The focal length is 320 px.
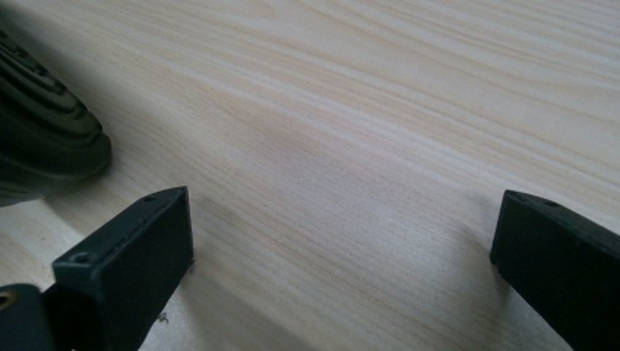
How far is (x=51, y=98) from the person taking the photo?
0.301 feet

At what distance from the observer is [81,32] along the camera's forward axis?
14.7cm

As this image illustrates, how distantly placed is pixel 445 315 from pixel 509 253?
1.11 inches

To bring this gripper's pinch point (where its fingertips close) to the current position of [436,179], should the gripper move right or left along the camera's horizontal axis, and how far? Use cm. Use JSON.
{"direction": "right", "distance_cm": 3.7}

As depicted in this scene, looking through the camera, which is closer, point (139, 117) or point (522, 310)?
point (522, 310)

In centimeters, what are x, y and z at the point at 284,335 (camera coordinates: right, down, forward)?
(-0.7, 4.7, 9.2)

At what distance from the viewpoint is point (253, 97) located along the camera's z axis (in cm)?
13.0

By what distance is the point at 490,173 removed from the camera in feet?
0.375

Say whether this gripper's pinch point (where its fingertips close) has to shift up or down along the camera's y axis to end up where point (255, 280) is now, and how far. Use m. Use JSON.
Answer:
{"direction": "down", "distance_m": 0.026}

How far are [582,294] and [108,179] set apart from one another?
0.138m

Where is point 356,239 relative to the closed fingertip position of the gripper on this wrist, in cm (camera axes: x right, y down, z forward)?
(0.6, 1.4, -0.8)

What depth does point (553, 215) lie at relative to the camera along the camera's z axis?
69mm

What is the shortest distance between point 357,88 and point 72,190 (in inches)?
4.48

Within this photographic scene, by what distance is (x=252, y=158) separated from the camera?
0.384ft

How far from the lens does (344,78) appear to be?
13.4 cm

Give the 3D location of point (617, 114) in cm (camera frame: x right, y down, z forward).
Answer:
(12.2, -2.4, 12.5)

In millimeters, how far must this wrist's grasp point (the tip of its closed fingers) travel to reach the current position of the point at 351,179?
8

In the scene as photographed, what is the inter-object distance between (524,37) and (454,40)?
3.3cm

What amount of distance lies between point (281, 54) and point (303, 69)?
13 mm

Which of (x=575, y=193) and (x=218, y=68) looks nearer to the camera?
(x=575, y=193)

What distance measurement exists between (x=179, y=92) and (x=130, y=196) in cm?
4.7

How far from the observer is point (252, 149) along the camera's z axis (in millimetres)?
119

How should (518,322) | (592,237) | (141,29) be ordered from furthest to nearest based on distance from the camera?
1. (141,29)
2. (518,322)
3. (592,237)

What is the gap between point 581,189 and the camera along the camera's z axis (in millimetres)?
112

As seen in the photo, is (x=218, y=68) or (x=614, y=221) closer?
(x=614, y=221)

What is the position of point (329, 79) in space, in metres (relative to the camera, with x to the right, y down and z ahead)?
(0.009, -0.040, 0.134)

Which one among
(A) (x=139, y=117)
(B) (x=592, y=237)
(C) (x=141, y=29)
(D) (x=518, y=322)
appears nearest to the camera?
(B) (x=592, y=237)
